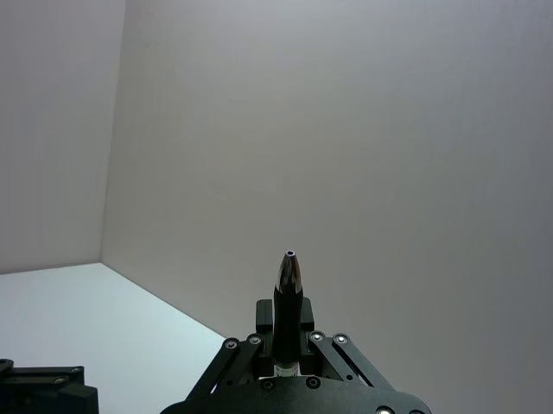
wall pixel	(345, 128)
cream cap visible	No
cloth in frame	No
